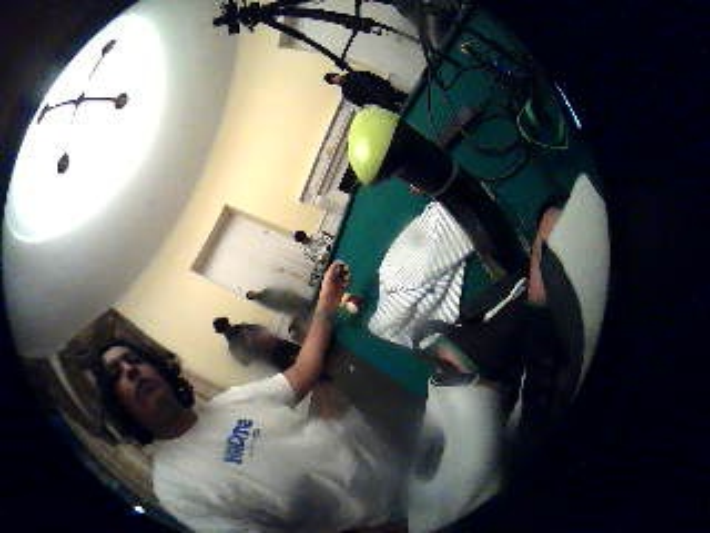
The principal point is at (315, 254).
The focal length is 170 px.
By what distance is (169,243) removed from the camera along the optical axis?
2.796 m

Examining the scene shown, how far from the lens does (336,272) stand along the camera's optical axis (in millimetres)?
466

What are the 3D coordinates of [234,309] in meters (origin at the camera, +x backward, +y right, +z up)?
(-2.731, -1.397, -0.953)

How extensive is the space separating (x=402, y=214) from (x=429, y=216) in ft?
0.600

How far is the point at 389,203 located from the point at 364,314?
1.444 ft

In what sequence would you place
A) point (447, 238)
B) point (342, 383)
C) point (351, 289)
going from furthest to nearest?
point (351, 289)
point (342, 383)
point (447, 238)

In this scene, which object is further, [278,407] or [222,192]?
[222,192]

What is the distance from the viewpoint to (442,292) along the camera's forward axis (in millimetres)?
212

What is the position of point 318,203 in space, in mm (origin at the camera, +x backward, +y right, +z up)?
(-3053, 67, 944)

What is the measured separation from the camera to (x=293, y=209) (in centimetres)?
320.3

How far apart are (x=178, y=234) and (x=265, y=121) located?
9.144 ft

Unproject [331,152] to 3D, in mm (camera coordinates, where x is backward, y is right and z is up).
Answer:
(-2755, 299, 1824)

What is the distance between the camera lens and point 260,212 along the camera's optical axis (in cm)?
322.8

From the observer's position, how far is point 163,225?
2680mm

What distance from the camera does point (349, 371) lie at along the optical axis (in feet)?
1.038

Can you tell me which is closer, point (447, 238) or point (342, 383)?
point (447, 238)

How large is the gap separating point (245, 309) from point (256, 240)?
1366 millimetres

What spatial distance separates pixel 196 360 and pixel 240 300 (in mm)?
1263

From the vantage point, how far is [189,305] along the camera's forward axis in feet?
8.089

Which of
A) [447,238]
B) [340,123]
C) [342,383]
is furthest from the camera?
[340,123]

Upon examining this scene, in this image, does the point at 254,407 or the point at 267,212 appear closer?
the point at 254,407

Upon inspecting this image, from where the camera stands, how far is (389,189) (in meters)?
0.683

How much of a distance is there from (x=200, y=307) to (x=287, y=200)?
2.480m
